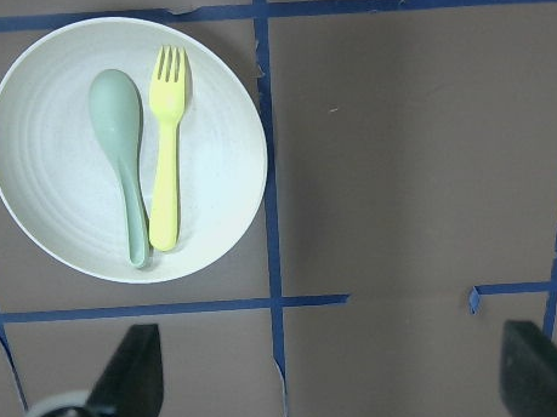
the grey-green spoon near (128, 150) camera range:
0.41 m
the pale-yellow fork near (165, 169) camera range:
0.42 m
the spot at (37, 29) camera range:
0.40 m
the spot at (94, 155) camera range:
0.43 m
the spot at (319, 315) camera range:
0.49 m
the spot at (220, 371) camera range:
0.51 m
